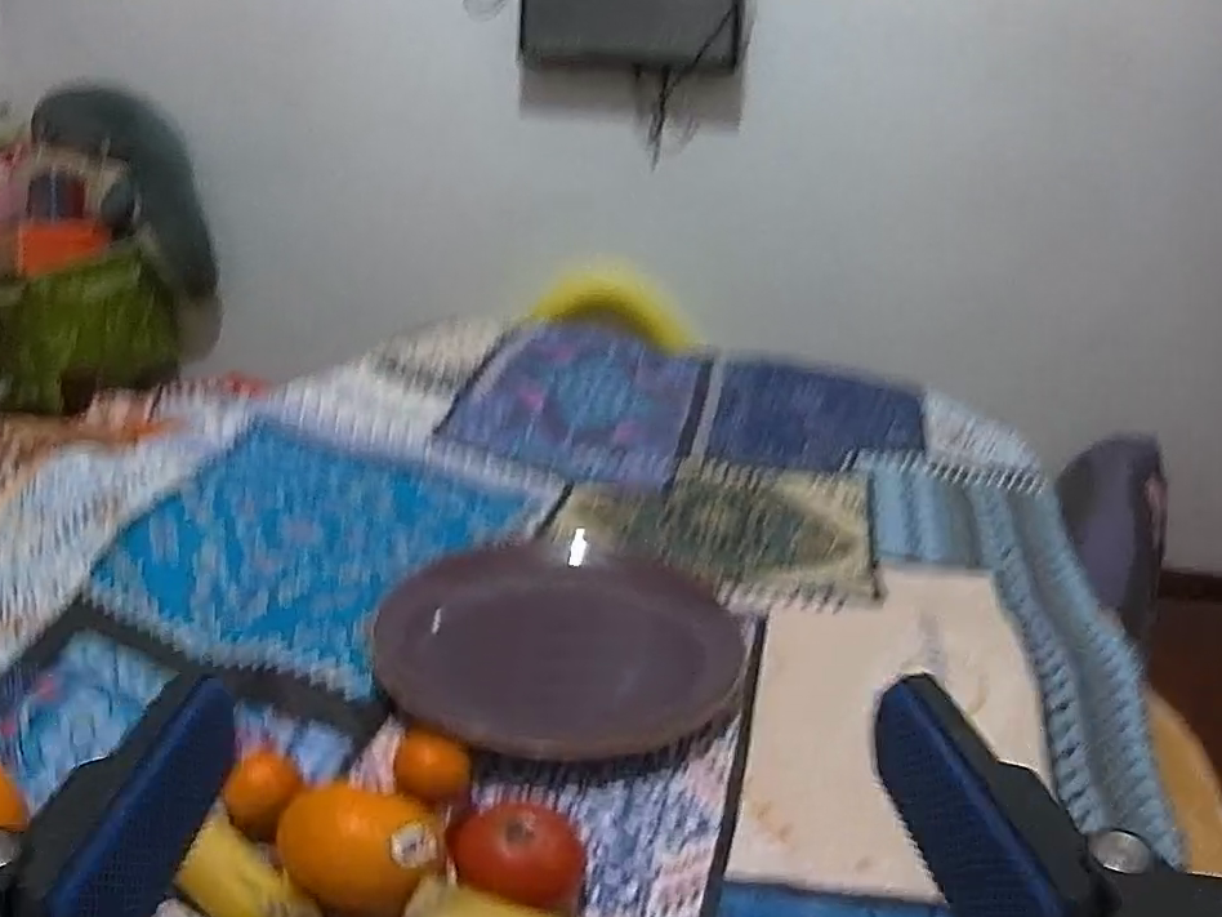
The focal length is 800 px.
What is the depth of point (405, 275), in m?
1.590
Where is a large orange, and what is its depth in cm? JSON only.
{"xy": [358, 846], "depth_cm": 24.8}
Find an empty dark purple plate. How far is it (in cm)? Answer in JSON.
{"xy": [562, 655], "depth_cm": 41.6}
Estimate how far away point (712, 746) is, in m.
0.362
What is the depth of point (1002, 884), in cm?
7.3
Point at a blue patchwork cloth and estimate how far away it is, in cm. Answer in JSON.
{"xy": [343, 517], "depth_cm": 54.7}
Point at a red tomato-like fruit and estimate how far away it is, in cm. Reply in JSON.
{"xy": [517, 853], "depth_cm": 26.6}
